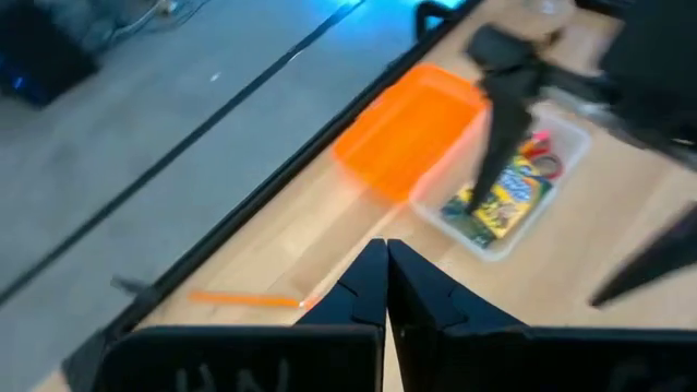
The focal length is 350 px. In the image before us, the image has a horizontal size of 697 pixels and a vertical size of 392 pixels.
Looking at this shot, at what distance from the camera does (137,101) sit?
2083 millimetres

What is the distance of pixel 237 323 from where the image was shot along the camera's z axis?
439mm

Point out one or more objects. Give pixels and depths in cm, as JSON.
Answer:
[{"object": "yellow-green crayon box", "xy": [503, 202], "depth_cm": 41.0}, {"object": "orange pencil", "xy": [243, 298], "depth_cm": 45.4}, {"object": "red-handled scissors", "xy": [541, 153], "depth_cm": 46.8}]

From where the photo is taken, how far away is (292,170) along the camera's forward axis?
529 millimetres

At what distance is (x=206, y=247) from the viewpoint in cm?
49.0

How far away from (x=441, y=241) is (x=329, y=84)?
5.220 ft

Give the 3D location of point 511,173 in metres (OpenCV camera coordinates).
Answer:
(0.195, -0.027, 0.420)

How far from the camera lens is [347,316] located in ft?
0.20

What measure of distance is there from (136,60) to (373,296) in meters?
2.77

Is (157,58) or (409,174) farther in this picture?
(157,58)

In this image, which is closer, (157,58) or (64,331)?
(64,331)

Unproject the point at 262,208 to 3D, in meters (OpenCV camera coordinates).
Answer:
(-0.126, 0.018, 0.518)

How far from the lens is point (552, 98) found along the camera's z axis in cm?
19.6

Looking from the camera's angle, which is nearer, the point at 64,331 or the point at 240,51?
the point at 64,331

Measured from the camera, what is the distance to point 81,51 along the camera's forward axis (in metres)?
2.21

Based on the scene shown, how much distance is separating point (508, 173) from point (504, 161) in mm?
235

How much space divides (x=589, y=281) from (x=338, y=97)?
1583 mm

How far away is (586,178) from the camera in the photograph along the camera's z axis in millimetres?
449
